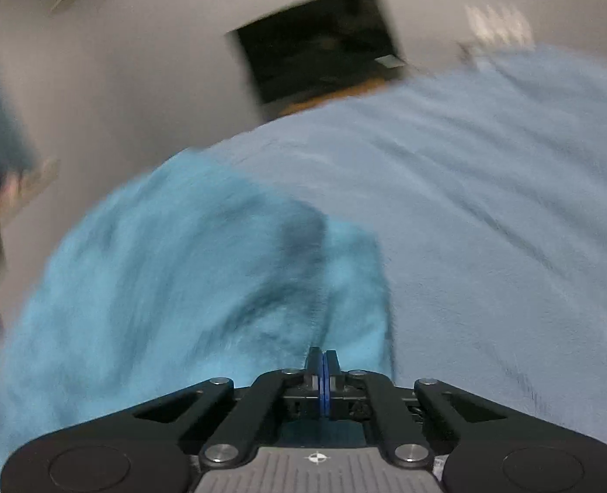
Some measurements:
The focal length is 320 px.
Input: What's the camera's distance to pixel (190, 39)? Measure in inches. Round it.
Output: approximately 76in
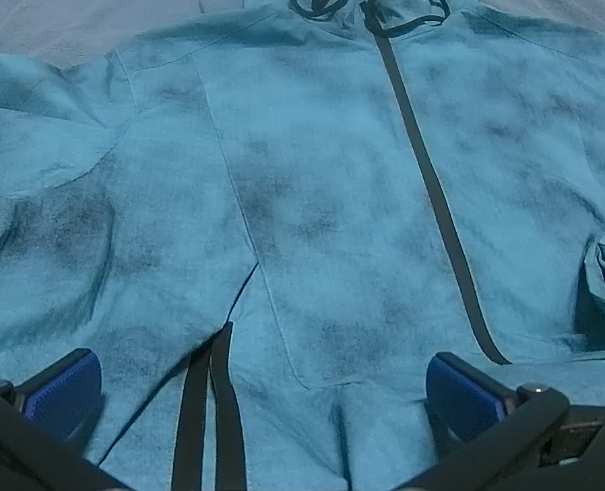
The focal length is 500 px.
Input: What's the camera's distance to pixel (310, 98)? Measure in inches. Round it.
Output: approximately 18in
